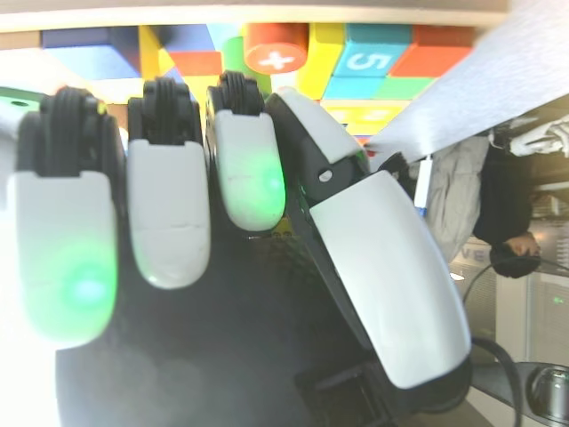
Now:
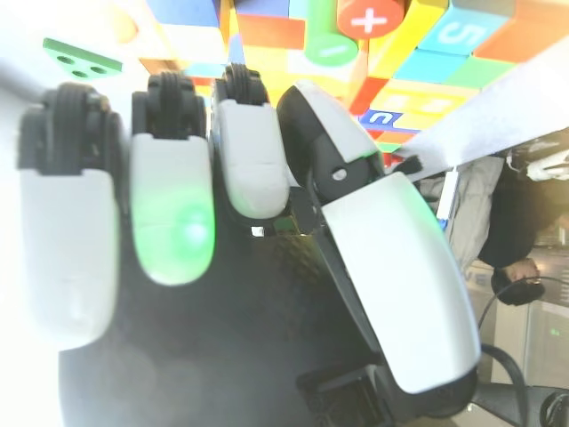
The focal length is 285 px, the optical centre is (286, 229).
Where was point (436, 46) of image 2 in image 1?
[350, 72]
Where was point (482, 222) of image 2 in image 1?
[472, 201]
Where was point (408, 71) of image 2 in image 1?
[335, 92]
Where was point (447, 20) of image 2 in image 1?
[351, 53]
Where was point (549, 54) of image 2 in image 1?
[482, 55]
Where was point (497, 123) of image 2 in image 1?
[455, 115]
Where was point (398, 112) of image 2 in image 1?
[344, 123]
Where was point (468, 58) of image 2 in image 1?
[386, 78]
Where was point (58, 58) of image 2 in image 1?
[12, 103]
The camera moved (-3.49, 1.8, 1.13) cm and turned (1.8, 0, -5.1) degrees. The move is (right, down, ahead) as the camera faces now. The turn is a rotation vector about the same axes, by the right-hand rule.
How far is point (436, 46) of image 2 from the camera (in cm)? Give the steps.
In image 1: (350, 72)
Lens distortion: too large to triangulate
Depth ≈ 13.8 cm
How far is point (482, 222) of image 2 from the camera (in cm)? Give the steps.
In image 1: (472, 201)
Lens distortion: too large to triangulate
Depth ≈ 131.0 cm
